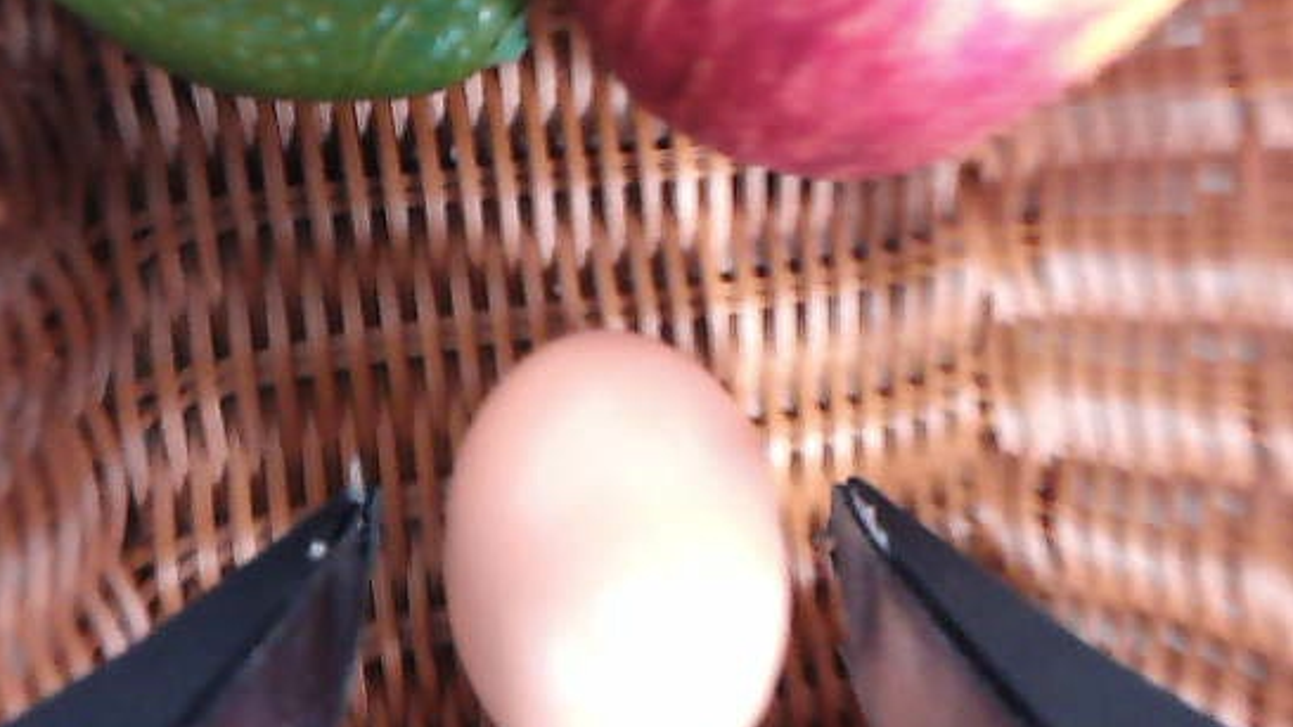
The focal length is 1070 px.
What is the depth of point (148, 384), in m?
0.15
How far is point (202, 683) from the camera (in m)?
0.08
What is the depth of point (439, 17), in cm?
11.8
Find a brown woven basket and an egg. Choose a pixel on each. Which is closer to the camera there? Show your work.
Brown woven basket: at (136, 304), depth ≈ 14.7 cm
Egg: at (614, 543), depth ≈ 12.0 cm
Depths: 12.0 < 14.7
Answer: egg
